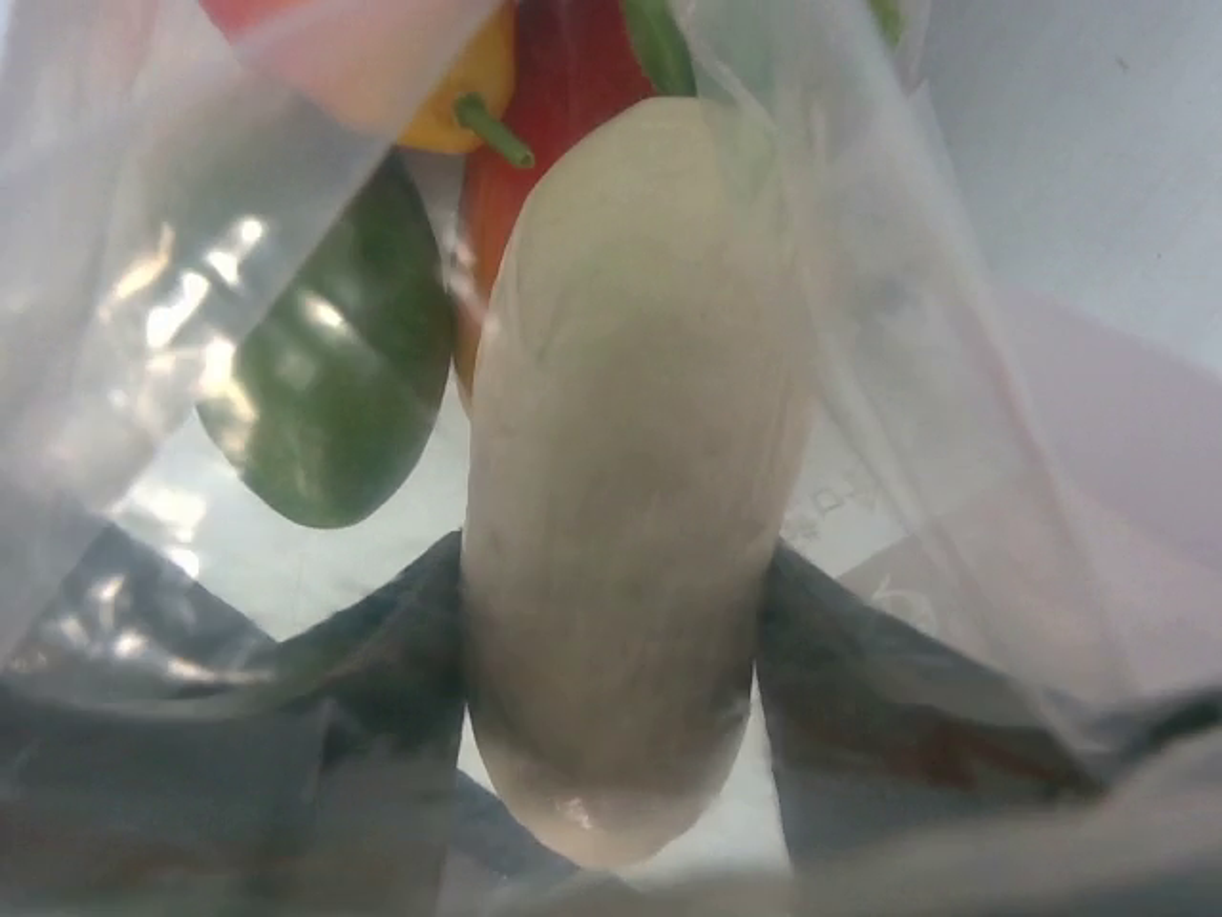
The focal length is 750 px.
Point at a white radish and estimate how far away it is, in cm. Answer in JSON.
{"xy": [623, 440], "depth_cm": 8.9}
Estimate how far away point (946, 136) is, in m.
0.166
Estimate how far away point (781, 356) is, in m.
0.093
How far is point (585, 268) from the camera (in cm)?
8.7
